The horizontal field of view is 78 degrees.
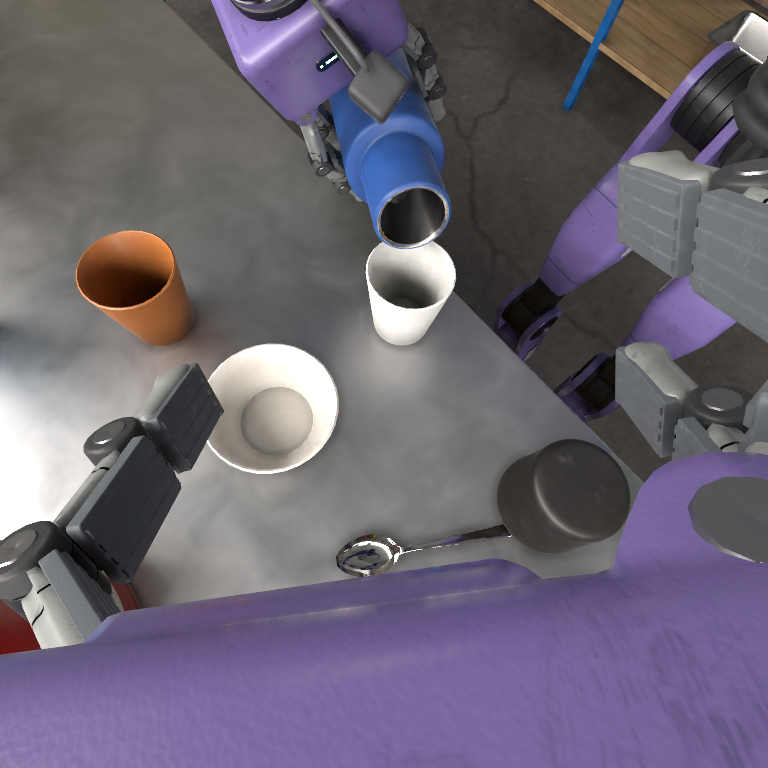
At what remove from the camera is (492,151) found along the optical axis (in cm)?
173.5

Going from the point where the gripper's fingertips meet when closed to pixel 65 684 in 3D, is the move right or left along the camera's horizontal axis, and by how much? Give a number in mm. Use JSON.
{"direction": "left", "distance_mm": 28}

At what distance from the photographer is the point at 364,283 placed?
1.416 feet

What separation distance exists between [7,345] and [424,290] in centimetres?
34.9

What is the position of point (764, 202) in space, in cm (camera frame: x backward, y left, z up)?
(-7.6, -6.1, 2.9)

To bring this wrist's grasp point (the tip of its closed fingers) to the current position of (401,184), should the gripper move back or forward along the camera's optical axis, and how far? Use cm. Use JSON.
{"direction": "forward", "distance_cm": 15.3}

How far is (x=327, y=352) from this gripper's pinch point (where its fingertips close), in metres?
0.263

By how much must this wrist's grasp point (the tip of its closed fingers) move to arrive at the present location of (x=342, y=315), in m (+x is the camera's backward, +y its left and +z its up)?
(-0.271, 0.042, 0.049)

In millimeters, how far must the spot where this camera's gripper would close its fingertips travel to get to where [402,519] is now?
240

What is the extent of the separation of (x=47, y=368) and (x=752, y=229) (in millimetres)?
452

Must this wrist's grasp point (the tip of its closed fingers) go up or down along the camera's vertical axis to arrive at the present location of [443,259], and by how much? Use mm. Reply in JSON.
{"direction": "up", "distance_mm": 84}

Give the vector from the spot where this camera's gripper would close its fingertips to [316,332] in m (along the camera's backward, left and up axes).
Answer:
(-0.263, 0.064, 0.033)

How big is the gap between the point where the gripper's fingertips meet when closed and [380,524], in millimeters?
239

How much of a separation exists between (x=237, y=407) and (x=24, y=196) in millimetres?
303

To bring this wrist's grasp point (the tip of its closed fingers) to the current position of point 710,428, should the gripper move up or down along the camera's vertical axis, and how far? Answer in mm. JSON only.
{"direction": "down", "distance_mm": 23}

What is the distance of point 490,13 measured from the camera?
2034 millimetres

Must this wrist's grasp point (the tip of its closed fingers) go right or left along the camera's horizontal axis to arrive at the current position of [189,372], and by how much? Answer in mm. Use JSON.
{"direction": "left", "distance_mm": 65}

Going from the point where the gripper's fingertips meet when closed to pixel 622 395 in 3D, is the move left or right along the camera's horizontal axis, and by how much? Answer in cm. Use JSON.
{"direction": "right", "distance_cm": 7.1}

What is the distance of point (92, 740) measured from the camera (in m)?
0.029

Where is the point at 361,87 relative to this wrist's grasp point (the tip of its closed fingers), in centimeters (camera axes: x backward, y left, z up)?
(-8.9, 1.6, 13.7)
